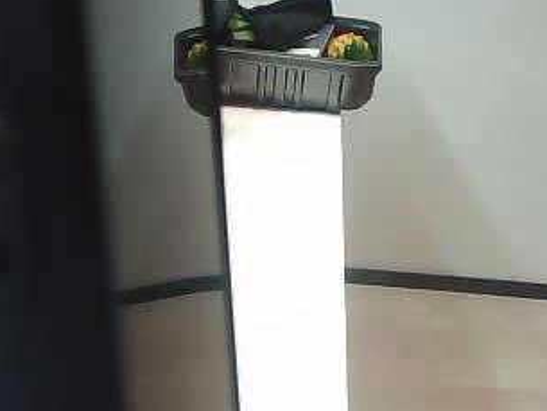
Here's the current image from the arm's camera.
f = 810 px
Q1. Could you estimate how far the surface at [542, 133] is from the camera?
A) 0.85m B) 2.21m C) 1.37m
A1. B)

Q2. For this image, is the surface at [510, 210] less than 4m away from the camera?
A) No B) Yes
A2. B)

Q3. Estimate the true distance between the surface at [542, 133] and the surface at [372, 275].
A) 0.30m B) 0.63m C) 0.15m
A3. B)

Q4. Looking at this photo, what's the depth of the surface at [298, 187]?
A) 1.14m B) 2.39m C) 1.65m D) 3.45m
A4. A)

Q5. How far from the camera would you say the surface at [372, 275] is?
A) 4.70m B) 2.42m C) 9.13m D) 1.25m
A5. B)

Q6. Find which of the surface at [343, 38] and the surface at [485, 329] lies farther from the camera.
A) the surface at [343, 38] B) the surface at [485, 329]
A6. B)

Q7. i need the depth for the surface at [404, 214]
A) 2.34m B) 1.61m
A7. A)

Q8. How far is it from the surface at [404, 214] over to the surface at [343, 38]?
A) 0.87m B) 1.69m C) 0.23m D) 0.45m
A8. A)

